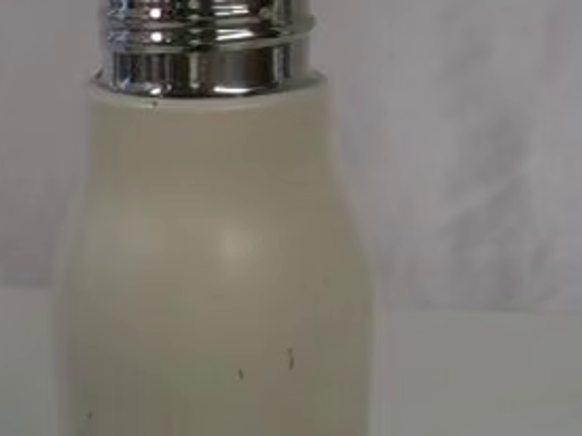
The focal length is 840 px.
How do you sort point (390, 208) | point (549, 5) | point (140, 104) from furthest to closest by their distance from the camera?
point (390, 208) → point (549, 5) → point (140, 104)

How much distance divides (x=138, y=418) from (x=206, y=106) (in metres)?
0.057

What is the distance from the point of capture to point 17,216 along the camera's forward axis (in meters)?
0.603

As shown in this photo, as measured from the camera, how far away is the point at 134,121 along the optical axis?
14.5cm

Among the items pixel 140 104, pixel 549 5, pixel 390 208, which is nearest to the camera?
pixel 140 104

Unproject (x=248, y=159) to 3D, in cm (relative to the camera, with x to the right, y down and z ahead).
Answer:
(-0.8, -1.0, 14.6)

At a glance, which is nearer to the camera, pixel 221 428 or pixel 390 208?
pixel 221 428

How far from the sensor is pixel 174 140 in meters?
0.144

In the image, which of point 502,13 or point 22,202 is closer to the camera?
point 502,13

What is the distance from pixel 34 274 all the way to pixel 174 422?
0.502 meters

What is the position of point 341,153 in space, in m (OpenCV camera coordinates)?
(0.033, -0.044, 0.579)

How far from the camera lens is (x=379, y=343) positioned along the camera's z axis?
511 millimetres

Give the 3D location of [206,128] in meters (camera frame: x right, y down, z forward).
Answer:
(-0.015, -0.016, 0.144)

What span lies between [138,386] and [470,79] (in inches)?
17.85

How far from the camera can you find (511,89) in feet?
1.844

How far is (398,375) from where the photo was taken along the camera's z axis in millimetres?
473

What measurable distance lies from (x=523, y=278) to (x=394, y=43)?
18.5 centimetres

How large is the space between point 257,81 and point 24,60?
0.463 m

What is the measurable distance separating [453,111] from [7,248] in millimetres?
337

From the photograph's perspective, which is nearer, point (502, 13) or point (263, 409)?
point (263, 409)

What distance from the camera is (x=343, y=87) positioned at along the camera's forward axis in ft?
1.855

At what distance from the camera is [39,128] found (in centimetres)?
58.1

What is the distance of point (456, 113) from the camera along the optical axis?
0.568 metres
